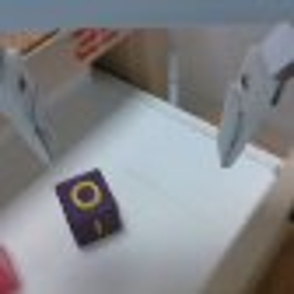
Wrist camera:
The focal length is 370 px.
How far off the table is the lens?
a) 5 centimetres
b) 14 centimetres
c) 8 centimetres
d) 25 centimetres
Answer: d
